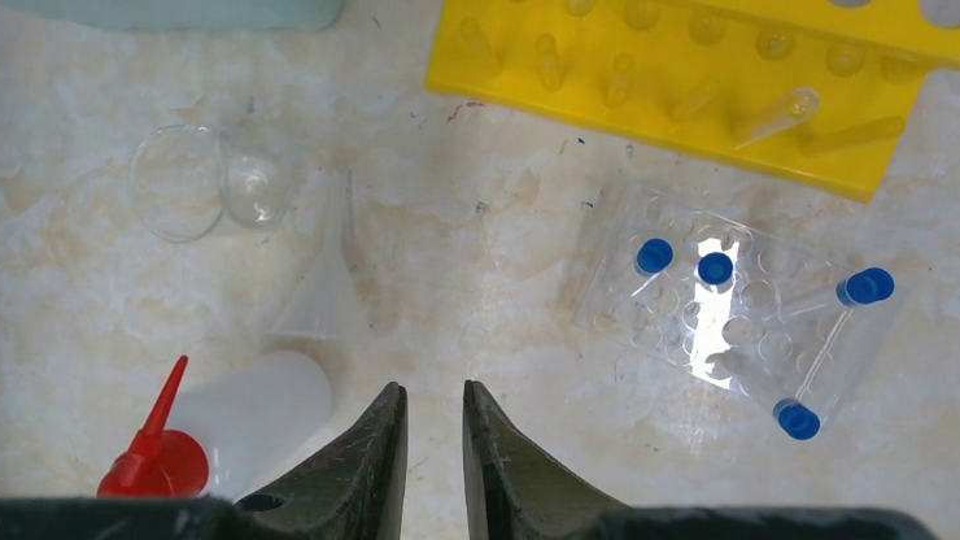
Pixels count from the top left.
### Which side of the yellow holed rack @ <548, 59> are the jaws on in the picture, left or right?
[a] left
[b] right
a

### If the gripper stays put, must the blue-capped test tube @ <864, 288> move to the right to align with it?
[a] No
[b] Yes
a

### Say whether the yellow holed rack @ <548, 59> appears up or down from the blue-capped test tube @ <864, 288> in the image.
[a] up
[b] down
a

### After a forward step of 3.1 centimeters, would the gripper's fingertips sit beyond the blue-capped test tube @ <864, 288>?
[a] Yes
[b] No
b

